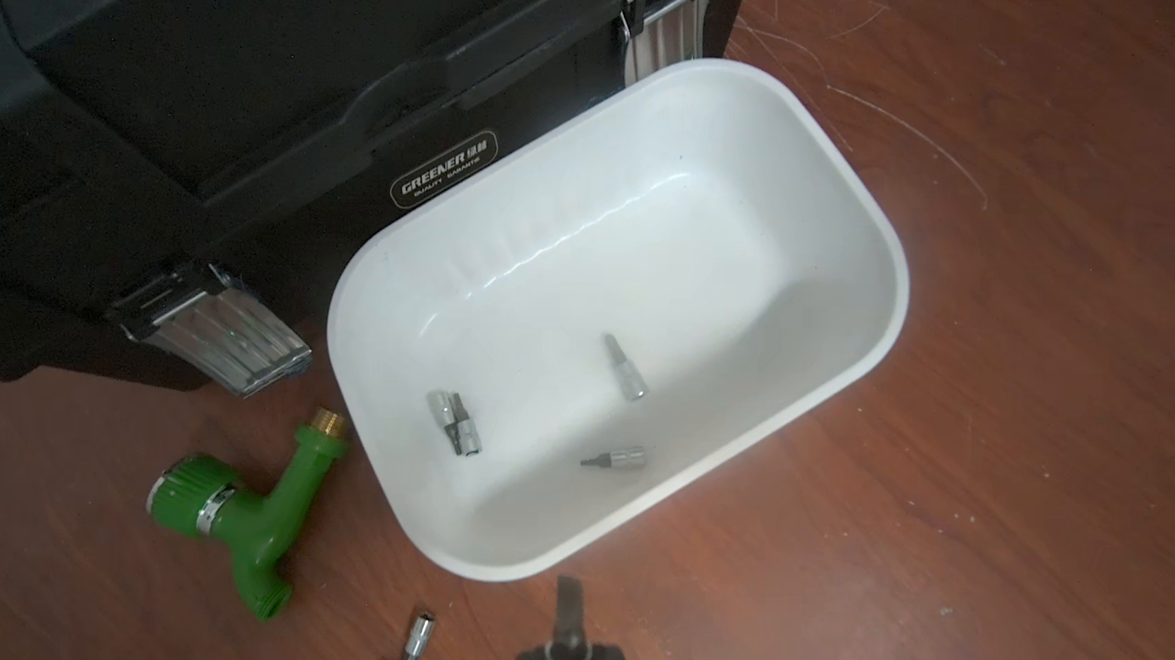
Question: Looking at the picture, what's the actual width of the white storage box? Report lengths in inches.
Answer: 6.8 inches

Question: distance from camera to the white storage box? Report lengths in inches.
Answer: 10.9 inches

Question: Looking at this picture, how long is the white storage box? Report lengths in inches.
Answer: 9.9 inches

Question: depth of the green hose nozzle
Report lengths in inches.
Answer: 9.6 inches

